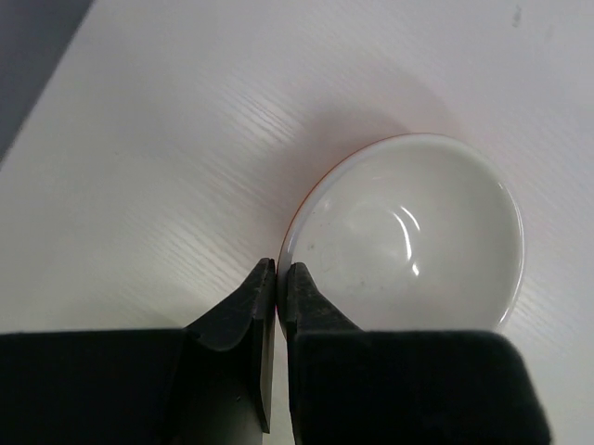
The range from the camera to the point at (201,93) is 186 mm.
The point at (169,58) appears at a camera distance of 183 mm.
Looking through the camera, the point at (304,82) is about 184 mm away.
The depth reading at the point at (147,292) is 208 mm.
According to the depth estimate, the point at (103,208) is 199 mm from the camera.
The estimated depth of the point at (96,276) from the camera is 207 mm.
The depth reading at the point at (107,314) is 211 mm.
